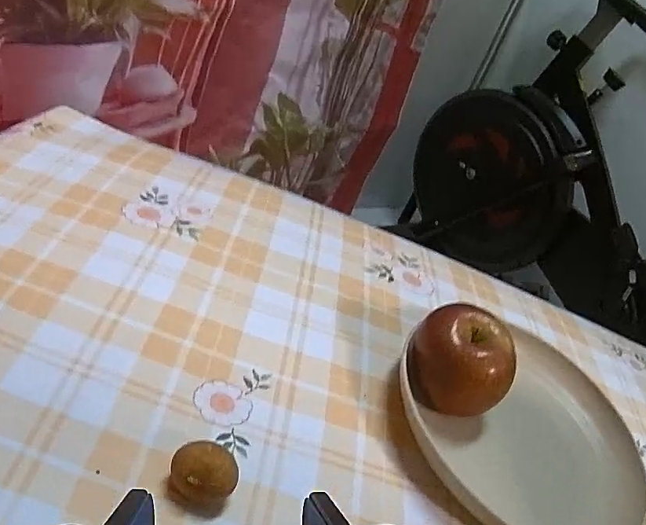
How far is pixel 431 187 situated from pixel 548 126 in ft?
1.297

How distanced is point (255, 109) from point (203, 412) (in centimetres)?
61.8

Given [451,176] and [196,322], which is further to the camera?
[451,176]

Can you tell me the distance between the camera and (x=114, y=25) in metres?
0.552

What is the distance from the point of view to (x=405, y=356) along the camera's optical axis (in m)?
0.337

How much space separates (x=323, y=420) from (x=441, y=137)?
136.6 cm

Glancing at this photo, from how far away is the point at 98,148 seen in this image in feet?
1.568

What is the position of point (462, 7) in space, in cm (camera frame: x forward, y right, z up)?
(149.7, 40.5, 71.3)

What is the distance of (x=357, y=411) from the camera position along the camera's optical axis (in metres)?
0.326

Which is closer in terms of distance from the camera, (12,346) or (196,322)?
(12,346)

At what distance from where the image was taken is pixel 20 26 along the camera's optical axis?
0.469m

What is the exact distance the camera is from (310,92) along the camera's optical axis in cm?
89.1

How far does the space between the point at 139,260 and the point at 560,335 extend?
37.5cm

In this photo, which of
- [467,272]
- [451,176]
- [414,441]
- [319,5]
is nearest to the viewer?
[414,441]

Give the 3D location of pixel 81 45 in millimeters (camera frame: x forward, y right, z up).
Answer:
(533, -232, 230)

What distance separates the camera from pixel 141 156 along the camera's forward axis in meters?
0.491

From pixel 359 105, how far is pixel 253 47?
300 mm

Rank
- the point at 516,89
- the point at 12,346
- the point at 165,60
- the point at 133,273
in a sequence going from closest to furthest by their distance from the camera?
the point at 12,346
the point at 133,273
the point at 165,60
the point at 516,89

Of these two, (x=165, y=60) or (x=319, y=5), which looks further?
(x=319, y=5)

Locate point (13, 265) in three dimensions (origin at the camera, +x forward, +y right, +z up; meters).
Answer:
(0.316, -0.182, 0.003)

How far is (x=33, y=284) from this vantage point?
309mm

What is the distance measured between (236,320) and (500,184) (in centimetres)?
122.1

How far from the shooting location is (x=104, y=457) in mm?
237
